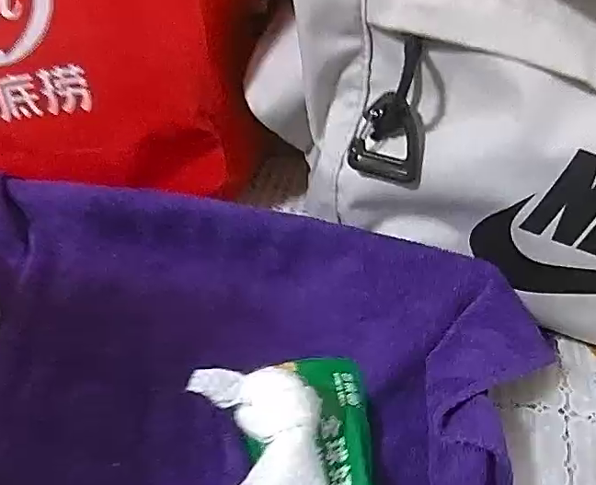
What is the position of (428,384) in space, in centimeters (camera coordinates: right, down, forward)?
(5.2, 5.4, 21.4)

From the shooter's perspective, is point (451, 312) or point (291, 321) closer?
point (451, 312)

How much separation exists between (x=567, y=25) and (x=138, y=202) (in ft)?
0.737

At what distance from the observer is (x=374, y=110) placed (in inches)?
9.59

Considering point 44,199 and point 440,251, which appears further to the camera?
point 44,199

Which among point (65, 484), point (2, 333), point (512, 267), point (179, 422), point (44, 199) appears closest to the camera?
point (65, 484)

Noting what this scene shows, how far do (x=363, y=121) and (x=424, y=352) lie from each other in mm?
105

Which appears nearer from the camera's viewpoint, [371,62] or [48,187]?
[371,62]

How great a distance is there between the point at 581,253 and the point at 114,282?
228 mm

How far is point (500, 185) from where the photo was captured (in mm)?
225

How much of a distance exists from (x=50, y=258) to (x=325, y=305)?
0.162 metres

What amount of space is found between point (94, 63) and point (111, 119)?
0.112 ft

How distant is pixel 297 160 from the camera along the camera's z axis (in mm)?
382

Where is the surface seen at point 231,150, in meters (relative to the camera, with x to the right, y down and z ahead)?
(-0.036, -0.053, 0.319)

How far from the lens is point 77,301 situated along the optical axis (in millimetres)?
280

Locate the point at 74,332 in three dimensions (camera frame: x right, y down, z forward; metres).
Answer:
(-0.110, 0.041, 0.262)

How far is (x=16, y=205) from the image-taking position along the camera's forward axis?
317 mm

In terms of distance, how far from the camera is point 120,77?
0.279 meters

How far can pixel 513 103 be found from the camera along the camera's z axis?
21.5 centimetres

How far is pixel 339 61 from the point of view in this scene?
257 millimetres

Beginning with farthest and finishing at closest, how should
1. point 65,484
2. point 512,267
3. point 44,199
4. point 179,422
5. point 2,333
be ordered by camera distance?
point 44,199 > point 2,333 > point 512,267 > point 179,422 > point 65,484

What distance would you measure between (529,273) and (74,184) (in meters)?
0.243

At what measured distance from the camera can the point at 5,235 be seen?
31.0 cm
